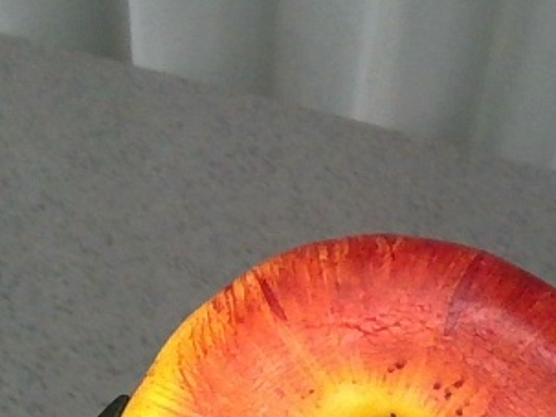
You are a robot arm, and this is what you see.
Does the point at (x=430, y=2) appear closer to the camera than the point at (x=261, y=258) in this picture? (Y/N)
N

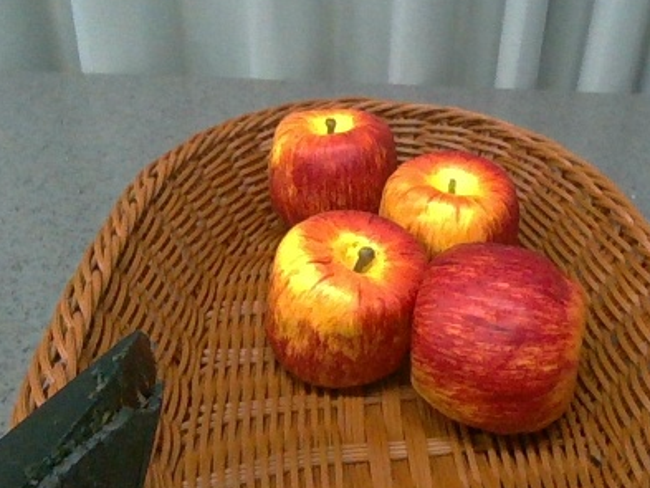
Does the point at (x=194, y=171) appear closer to the camera than the point at (x=106, y=275) in this picture? (Y/N)
N

